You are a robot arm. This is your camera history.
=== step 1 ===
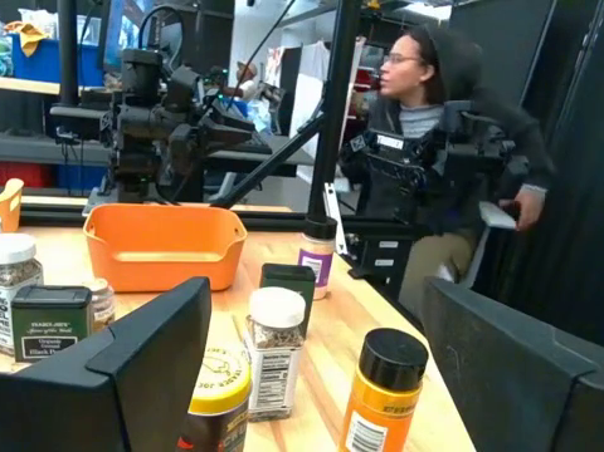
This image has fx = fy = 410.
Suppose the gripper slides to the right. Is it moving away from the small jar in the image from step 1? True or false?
True

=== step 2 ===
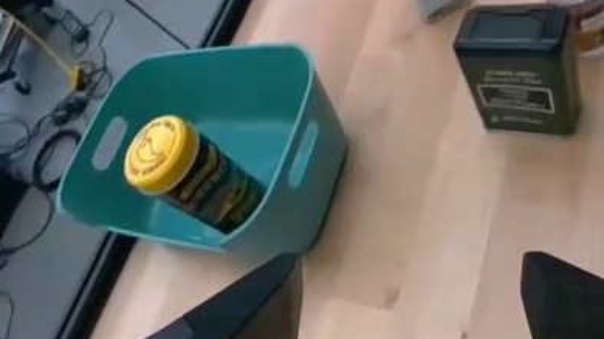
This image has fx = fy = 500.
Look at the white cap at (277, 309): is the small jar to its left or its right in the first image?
Left

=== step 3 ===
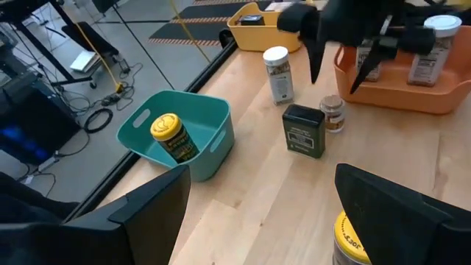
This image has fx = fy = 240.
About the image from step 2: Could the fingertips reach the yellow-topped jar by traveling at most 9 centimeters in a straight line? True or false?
False

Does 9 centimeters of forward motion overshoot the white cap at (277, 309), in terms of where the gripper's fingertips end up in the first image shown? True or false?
False

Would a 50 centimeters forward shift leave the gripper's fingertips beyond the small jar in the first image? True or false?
True

